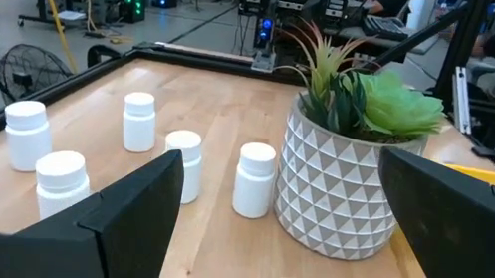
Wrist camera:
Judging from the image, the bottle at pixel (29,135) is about 77 mm long.
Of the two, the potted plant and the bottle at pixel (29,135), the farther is the bottle.
